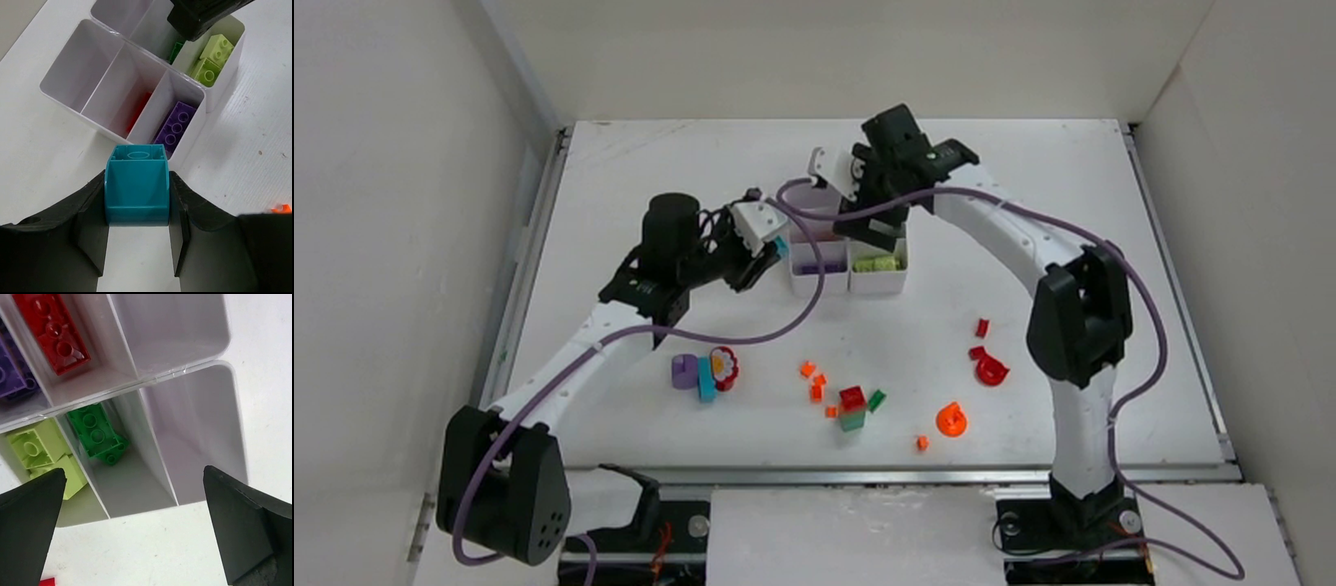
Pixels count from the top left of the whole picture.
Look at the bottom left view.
State the lateral offset of the small dark green brick seen at (95, 434) with respect to the gripper tips.
A. 3.7 cm left
B. 3.7 cm right
=> A. 3.7 cm left
Tell me whether the long red studded brick seen at (56, 333) is left or right of the end effector.
A. right
B. left
=> B. left
What is the remaining forward travel for the fingers to reach the long red studded brick seen at (56, 333)?
A. 7.0 cm
B. 10.6 cm
=> B. 10.6 cm
